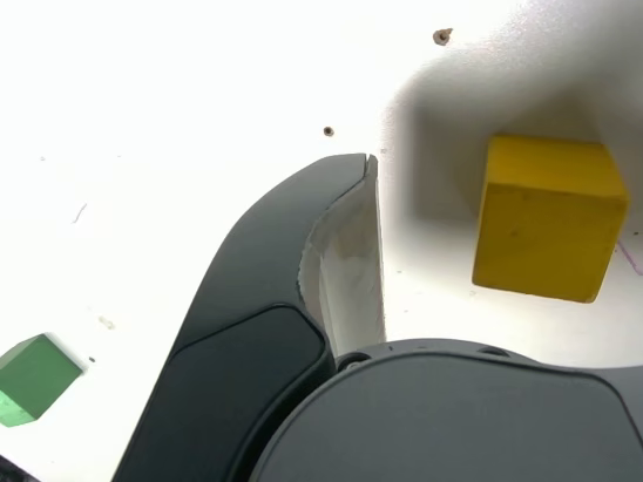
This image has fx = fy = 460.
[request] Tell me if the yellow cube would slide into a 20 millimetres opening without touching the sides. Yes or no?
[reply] no
